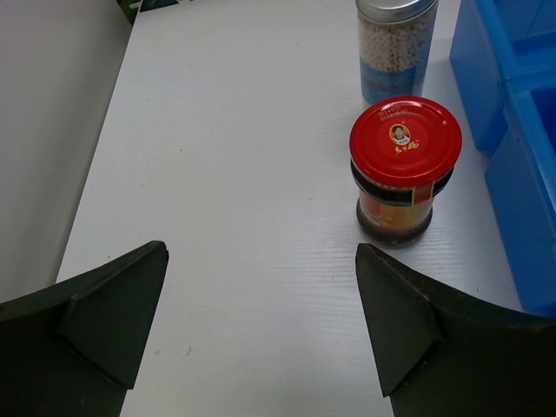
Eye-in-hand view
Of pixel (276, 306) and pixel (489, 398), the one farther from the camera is pixel (276, 306).
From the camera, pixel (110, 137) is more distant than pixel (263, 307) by 149 millimeters.
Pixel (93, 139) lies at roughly 535 millimeters from the camera.
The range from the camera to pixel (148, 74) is 508 millimeters.
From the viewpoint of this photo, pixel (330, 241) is 335 millimeters away.
